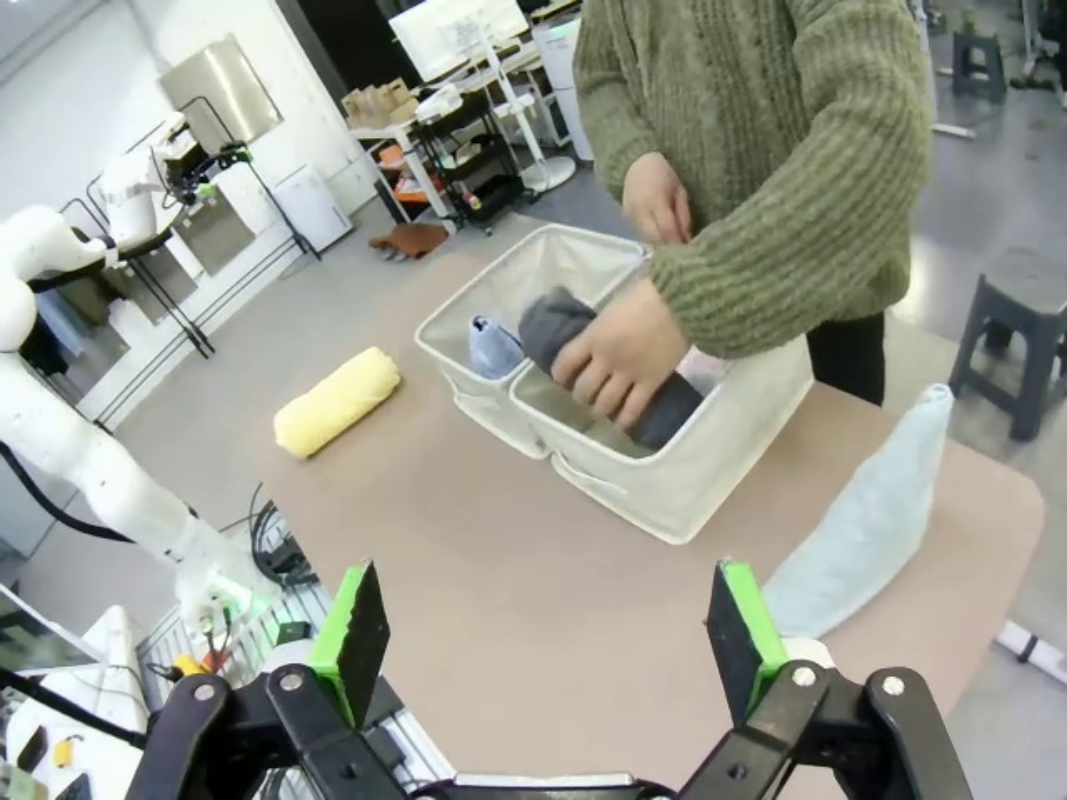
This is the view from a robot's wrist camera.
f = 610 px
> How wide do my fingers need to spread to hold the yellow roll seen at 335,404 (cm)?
Something like 8.8 centimeters.
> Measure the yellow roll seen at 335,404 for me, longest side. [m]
around 0.236 meters
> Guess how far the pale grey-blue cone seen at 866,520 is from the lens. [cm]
About 42.7 centimeters from the camera.
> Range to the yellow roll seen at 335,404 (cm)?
The depth is 94.2 centimeters.
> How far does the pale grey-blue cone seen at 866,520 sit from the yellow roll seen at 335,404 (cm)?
roughly 78.6 centimeters
